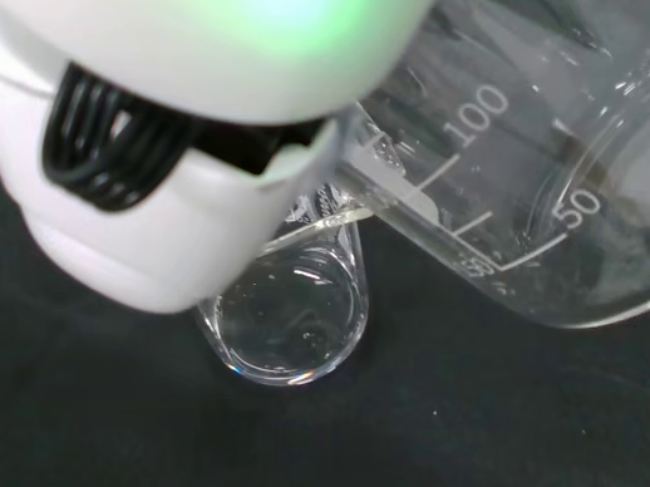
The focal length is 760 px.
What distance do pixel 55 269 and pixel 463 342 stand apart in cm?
16.9

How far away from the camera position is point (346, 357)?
284 mm

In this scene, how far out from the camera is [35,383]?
0.965ft

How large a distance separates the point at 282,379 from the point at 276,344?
0.045 feet

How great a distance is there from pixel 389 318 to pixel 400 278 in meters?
0.018

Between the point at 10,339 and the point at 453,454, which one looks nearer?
the point at 453,454

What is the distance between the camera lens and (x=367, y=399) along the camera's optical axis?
0.276 m

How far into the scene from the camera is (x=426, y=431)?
0.268m

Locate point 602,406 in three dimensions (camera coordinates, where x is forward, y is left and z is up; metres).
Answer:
(0.266, -0.095, -0.056)

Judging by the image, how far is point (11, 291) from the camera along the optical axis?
31.6 cm

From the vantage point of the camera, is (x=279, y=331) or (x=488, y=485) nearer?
(x=488, y=485)

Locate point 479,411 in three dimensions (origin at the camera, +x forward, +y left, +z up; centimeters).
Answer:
(27.0, -5.4, -5.9)

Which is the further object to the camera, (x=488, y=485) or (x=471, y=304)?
(x=471, y=304)

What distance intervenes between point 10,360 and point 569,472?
0.210 metres

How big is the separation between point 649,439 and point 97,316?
0.208 metres

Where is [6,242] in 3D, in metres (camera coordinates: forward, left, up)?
(0.329, 0.136, 0.000)

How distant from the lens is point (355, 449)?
267mm

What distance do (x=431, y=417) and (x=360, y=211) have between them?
0.089 metres

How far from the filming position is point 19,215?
0.336 metres

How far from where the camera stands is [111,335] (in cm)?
30.1

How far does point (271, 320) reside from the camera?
29.1 cm
